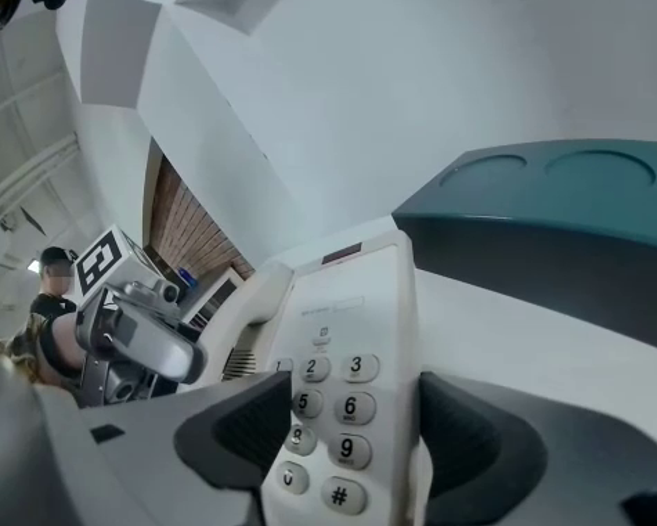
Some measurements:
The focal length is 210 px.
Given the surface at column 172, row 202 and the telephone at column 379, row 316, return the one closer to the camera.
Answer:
The telephone at column 379, row 316 is nearer the lens.
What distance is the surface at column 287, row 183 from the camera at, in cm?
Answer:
42.8 cm from the camera.
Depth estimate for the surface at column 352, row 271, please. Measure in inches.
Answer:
It's 4.7 in away.
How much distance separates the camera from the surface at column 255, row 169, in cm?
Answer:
44.1 cm or so.
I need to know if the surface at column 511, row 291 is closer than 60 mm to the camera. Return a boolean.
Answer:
False
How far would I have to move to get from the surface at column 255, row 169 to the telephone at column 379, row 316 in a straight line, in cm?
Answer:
approx 45.8 cm
